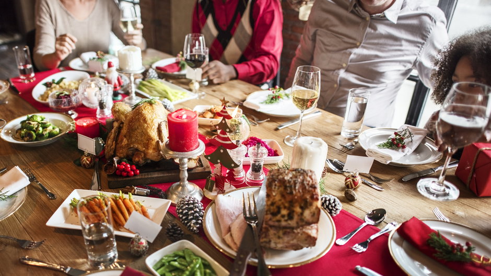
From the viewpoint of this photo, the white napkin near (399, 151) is 1.140 m away.
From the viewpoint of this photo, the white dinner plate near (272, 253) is 0.808 m away.
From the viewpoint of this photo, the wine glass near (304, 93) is 1.148 m away.
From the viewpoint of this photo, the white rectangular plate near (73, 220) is 0.901 m away.
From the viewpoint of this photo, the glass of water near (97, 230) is 0.789 m away.
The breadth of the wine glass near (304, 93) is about 0.073 m.
